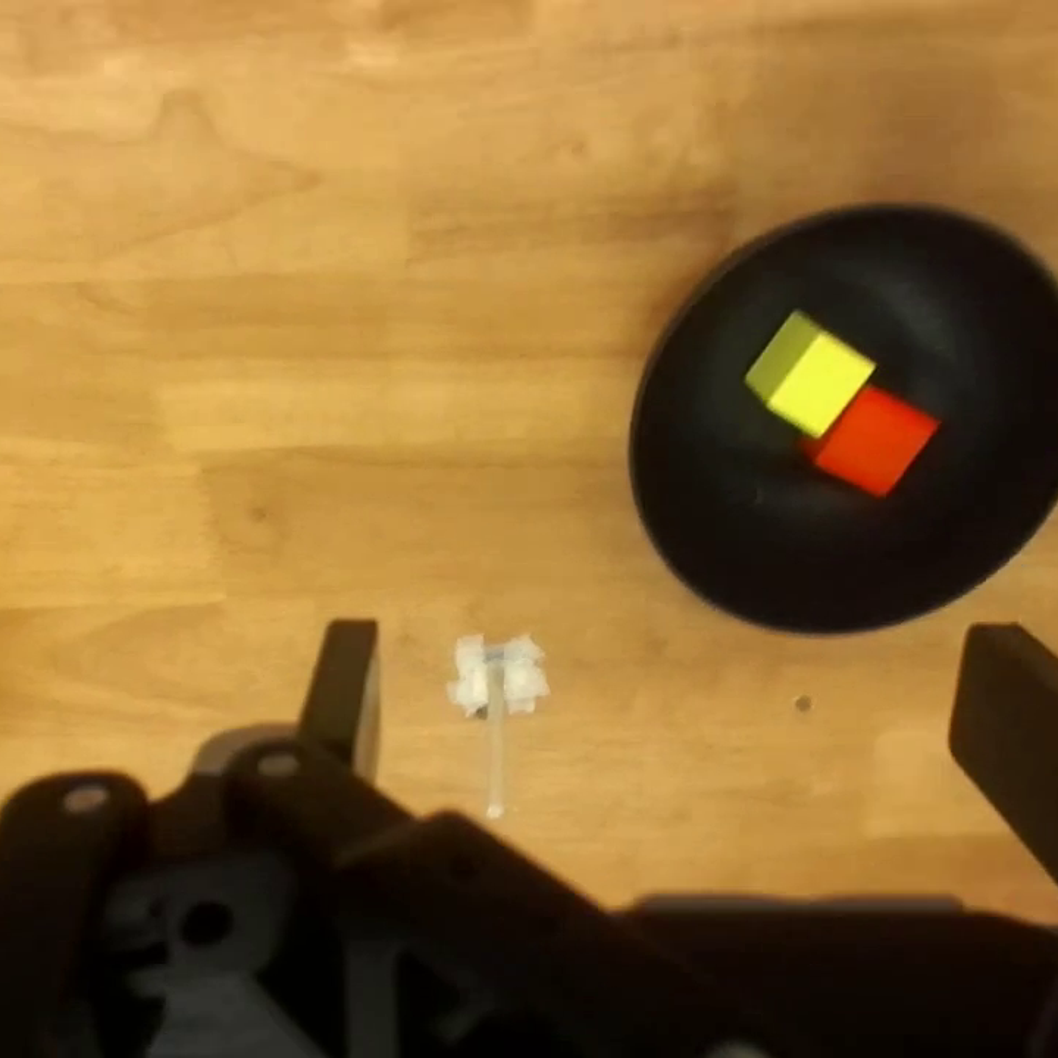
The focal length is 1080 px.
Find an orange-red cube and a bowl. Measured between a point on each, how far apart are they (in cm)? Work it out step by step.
Orange-red cube: at (876, 441), depth: about 43.9 cm
Bowl: at (766, 544), depth: about 47.2 cm
Offset in the image plane: about 5.5 cm
Depth offset = 47.2 - 43.9 = 3.3 cm
Straight-line distance = sqrt(offset in the image plane^2 + depth offset^2) = sqrt(5.5^2 + 3.3^2) = 6.4 cm
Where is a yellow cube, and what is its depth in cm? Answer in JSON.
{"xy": [816, 381], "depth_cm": 42.8}
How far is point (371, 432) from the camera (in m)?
0.48
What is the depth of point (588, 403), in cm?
47.1
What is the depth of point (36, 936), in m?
0.09
